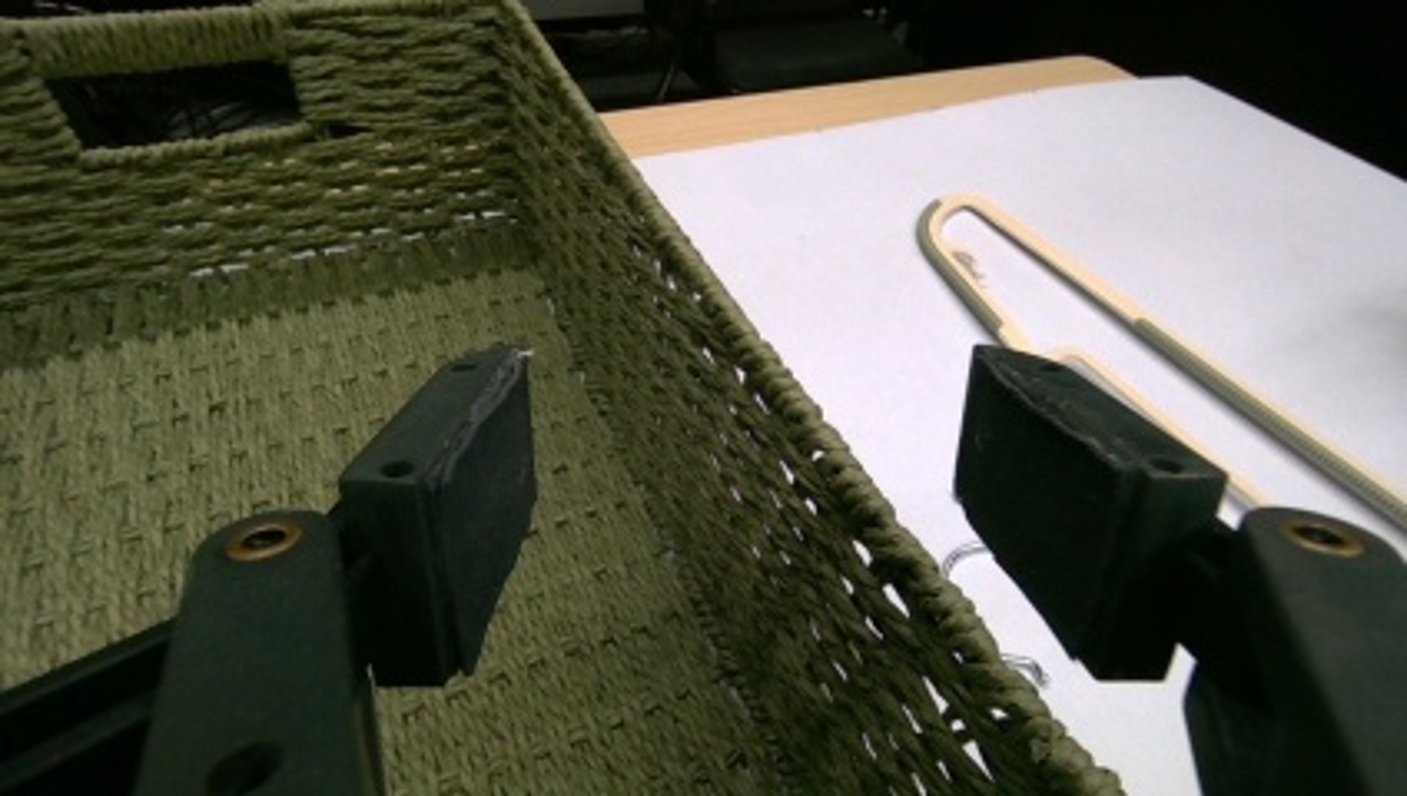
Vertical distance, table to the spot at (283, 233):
0.022 meters
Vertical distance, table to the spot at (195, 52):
0.104 meters
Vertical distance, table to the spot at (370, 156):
0.053 meters
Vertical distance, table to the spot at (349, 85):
0.086 meters
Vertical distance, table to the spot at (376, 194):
0.035 meters
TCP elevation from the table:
0.157 meters
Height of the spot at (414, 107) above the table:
0.074 meters
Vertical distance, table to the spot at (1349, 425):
0.000 meters
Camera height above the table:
0.232 meters
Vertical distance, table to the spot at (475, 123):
0.064 meters
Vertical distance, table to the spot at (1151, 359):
0.000 meters
